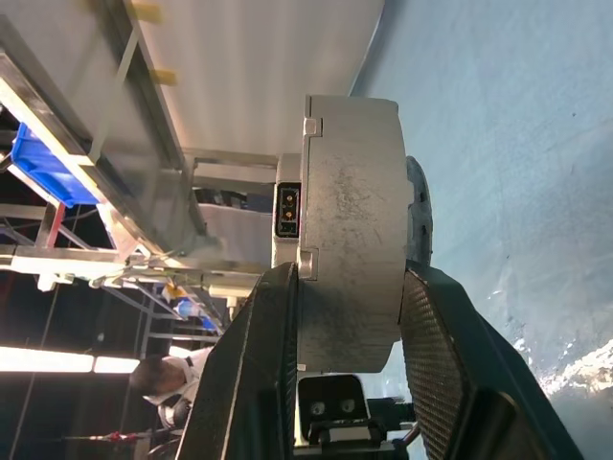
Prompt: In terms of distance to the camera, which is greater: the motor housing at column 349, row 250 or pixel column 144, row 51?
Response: Pixel column 144, row 51, I'd say.

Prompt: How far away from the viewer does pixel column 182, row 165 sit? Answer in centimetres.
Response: About 99.4 centimetres.

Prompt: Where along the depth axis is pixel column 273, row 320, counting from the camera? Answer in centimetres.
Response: I'd say 7.1 centimetres.

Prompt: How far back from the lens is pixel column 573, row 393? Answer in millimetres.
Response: Around 171 millimetres.

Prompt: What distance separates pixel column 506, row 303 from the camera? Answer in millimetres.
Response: About 223 millimetres from the camera.

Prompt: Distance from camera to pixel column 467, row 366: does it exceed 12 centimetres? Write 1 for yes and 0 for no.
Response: 0

